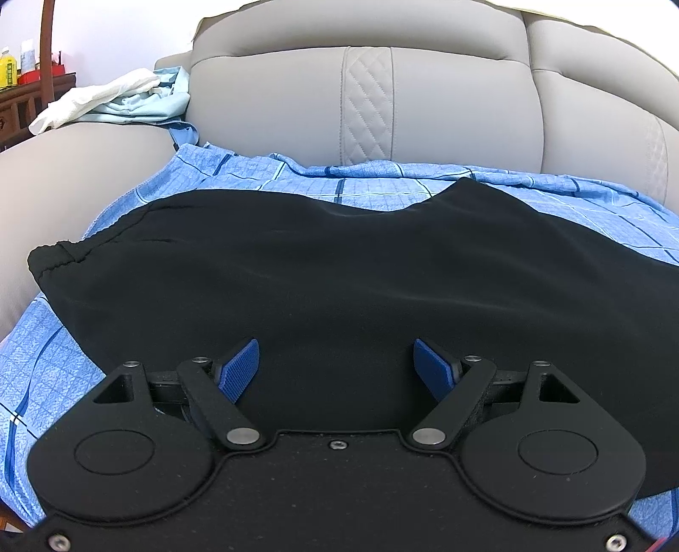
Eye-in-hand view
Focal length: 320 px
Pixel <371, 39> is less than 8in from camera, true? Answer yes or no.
no
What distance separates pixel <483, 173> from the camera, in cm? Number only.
43.6
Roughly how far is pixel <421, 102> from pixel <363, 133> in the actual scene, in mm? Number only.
111
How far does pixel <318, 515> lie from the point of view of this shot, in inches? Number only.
1.6
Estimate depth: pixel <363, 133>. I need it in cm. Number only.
47.3
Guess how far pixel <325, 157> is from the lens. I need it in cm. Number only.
49.4
